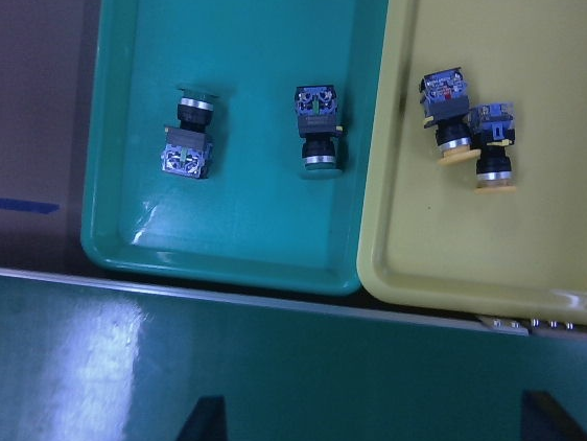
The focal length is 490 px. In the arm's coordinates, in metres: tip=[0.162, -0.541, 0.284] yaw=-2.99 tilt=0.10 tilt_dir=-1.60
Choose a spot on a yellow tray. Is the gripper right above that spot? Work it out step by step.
Yellow tray: pixel (563, 249)
Going straight down, the gripper lands at: (344, 291)
Gap right in the image ~ 0.204 m
Gap up in the image ~ 0.032 m
Image right, in the arm's axes = (cos(yaw), sin(yaw)) = (cos(-2.99), sin(-2.99)) = (-0.989, -0.151)
Image up, in the arm's axes = (-sin(yaw), cos(yaw)) = (0.151, -0.989)
Move = gap right * image right + gap up * image up = 0.204 * (-0.989, -0.151) + 0.032 * (0.151, -0.989) = (-0.197, -0.062) m
New position = tip + move = (0.162, -0.541) + (-0.197, -0.062) = (-0.035, -0.603) m
Length of the move = sqrt((-0.197)**2 + (-0.062)**2) = 0.207 m
Lined up (within 0.02 m)? 0.207 >= 0.02, so no
